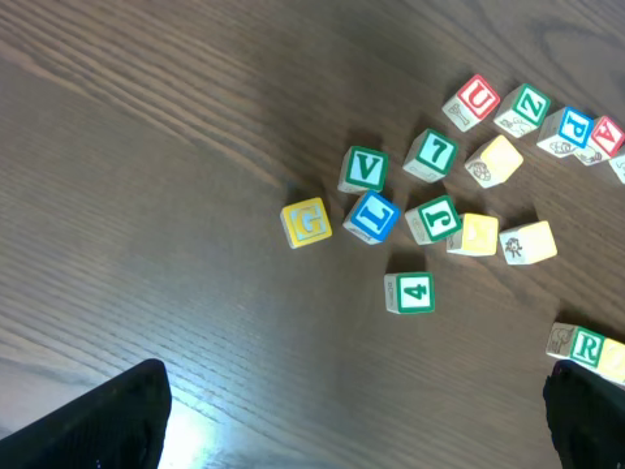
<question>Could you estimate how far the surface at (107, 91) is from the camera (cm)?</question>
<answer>Somewhere near 33.3 cm.</answer>
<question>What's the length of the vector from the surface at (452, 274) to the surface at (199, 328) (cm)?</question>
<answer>roughly 20.9 cm</answer>
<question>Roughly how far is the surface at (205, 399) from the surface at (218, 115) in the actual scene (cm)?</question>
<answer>About 21.7 cm.</answer>
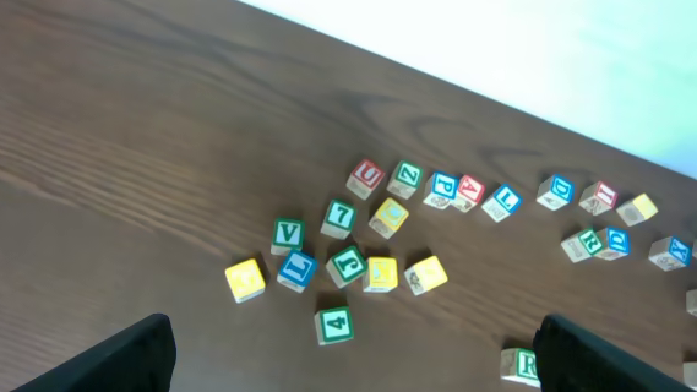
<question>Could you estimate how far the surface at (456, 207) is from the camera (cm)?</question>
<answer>Somewhere near 49.8 cm.</answer>
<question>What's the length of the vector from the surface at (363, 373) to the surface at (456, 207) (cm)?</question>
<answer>roughly 22.6 cm</answer>
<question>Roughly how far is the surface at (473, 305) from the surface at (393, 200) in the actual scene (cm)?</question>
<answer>About 15.2 cm.</answer>
